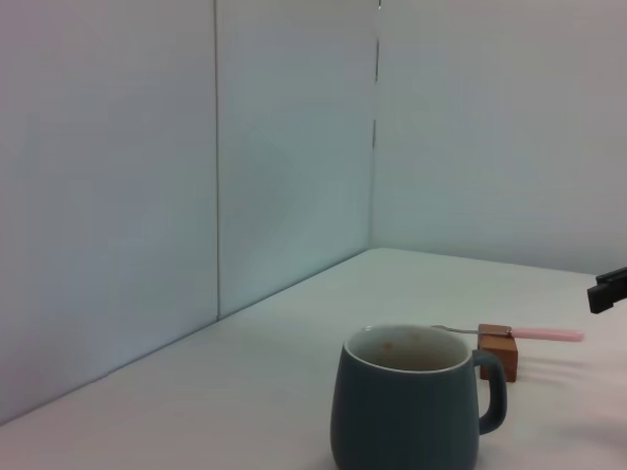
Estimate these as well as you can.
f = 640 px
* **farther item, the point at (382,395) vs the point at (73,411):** the point at (73,411)
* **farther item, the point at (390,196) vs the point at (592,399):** the point at (390,196)
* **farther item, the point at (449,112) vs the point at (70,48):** the point at (449,112)
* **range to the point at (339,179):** 911 millimeters
